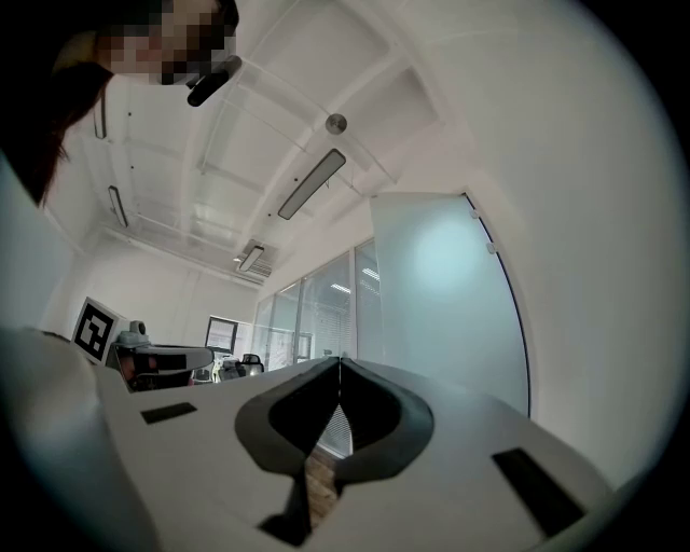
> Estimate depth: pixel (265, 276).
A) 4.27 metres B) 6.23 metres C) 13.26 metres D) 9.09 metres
A
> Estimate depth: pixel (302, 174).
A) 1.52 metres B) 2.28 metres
B
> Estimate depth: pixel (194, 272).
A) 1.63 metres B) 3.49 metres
B
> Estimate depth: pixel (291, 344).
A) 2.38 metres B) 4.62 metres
A
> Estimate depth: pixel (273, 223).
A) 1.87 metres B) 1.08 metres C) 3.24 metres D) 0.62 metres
C
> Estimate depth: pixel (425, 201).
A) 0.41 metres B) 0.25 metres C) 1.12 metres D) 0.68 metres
C
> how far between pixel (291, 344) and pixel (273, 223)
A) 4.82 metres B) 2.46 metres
B
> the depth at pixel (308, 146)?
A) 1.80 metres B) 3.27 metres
A
